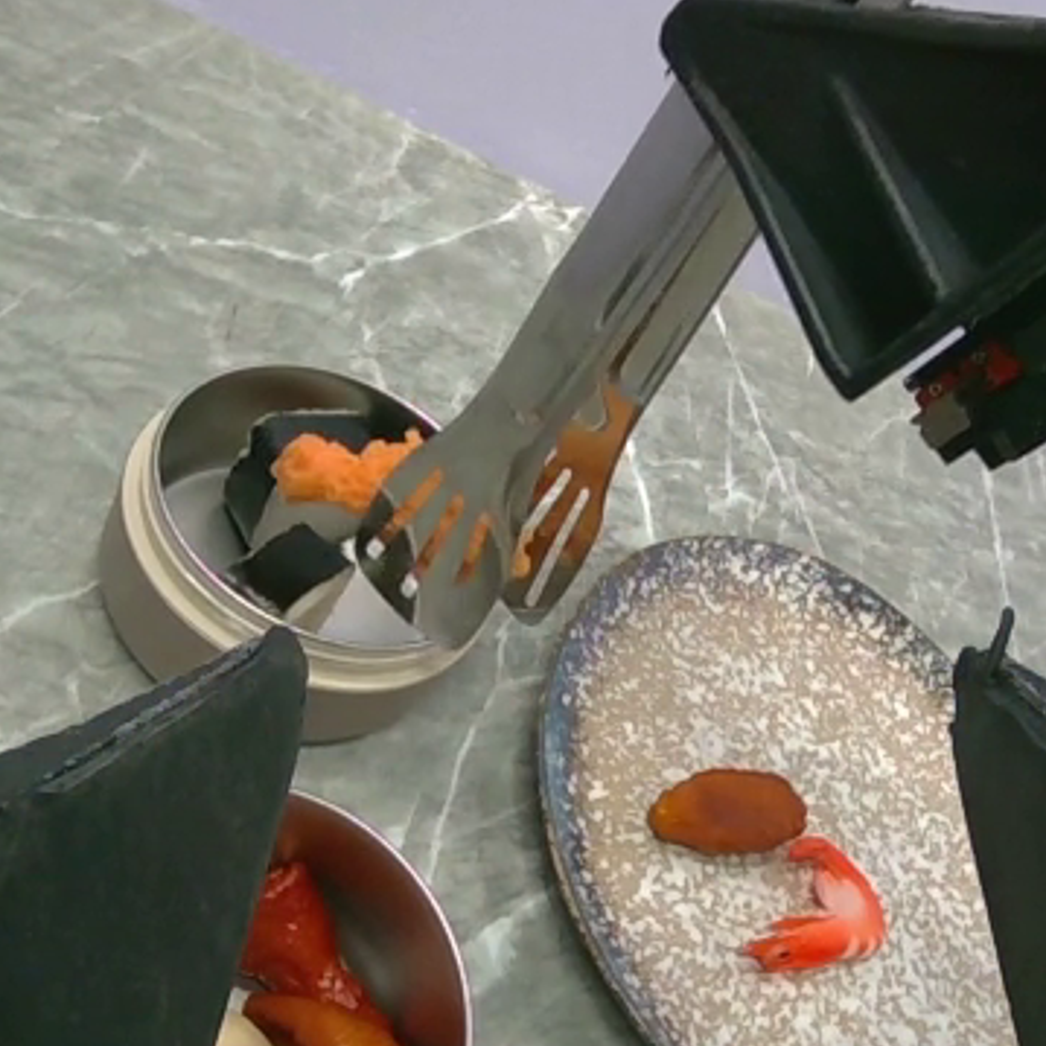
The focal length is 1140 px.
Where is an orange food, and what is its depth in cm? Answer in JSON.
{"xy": [726, 808], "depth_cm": 40.0}
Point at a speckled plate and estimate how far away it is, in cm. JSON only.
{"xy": [721, 654], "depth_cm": 47.4}
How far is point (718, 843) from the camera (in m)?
0.397
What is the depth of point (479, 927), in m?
0.345
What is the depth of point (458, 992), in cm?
26.9
